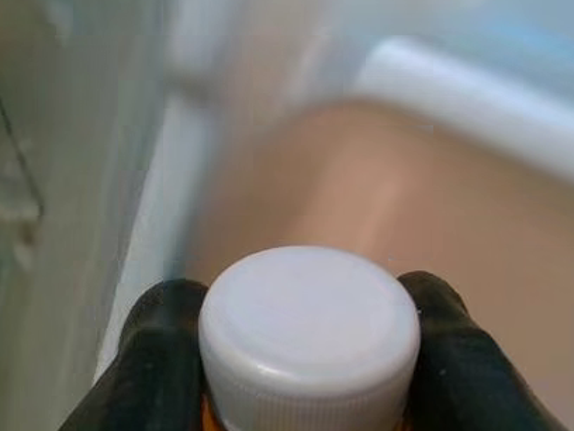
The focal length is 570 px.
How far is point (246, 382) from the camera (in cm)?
6.6
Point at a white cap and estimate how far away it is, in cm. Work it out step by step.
Pixel: (311, 328)
Opposite edges: (204, 364), (414, 364)
Span in pixels = 414 − 204 = 210 px
Actual span ≈ 2.6 cm
Depth = focal length × actual span / span in pixels = 570 × 2.6 / 210 = 7.1 cm
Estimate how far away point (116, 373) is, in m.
0.07
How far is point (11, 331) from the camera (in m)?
0.30
